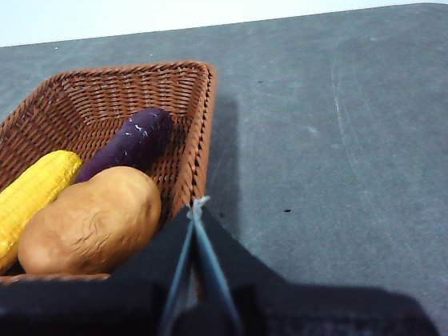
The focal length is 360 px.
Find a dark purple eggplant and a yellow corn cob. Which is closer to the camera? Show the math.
Dark purple eggplant: at (128, 142), depth ≈ 30.3 cm
Yellow corn cob: at (8, 212), depth ≈ 24.2 cm
Depths: 24.2 < 30.3
Closer: yellow corn cob
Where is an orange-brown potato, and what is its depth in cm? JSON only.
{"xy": [92, 220], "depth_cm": 20.9}
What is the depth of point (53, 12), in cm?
71.1
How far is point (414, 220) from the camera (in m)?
0.265
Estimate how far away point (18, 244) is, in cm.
21.3
